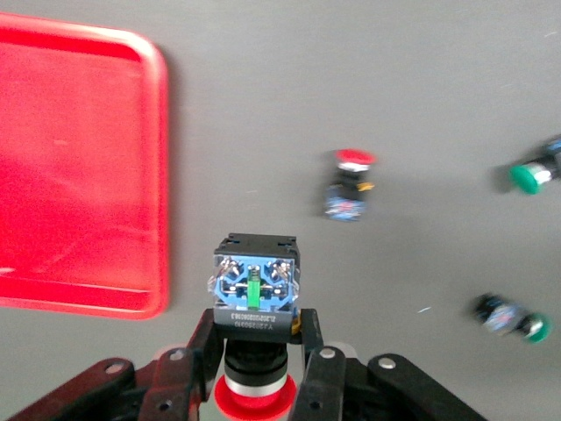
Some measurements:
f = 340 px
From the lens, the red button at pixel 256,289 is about 5.5 inches away.
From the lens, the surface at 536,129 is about 14.5 inches away.
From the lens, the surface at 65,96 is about 14.2 inches away.
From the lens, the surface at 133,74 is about 13.8 inches away.
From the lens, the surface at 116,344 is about 18.9 inches away.
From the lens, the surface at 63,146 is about 14.9 inches away.
